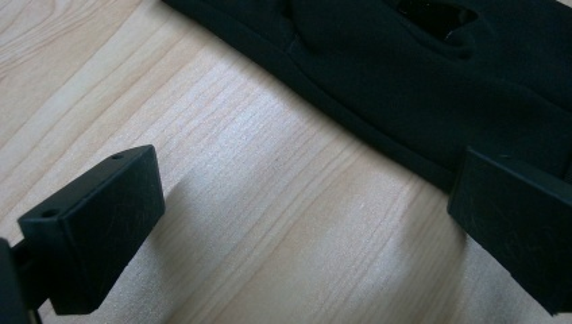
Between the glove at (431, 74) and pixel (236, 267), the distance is 8.7 cm.
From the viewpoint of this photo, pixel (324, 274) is 8.7 cm away.
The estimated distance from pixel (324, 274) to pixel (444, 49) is 8.5 cm.
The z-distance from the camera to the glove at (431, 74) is 9.4 cm.
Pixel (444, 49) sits 9.9 cm from the camera.
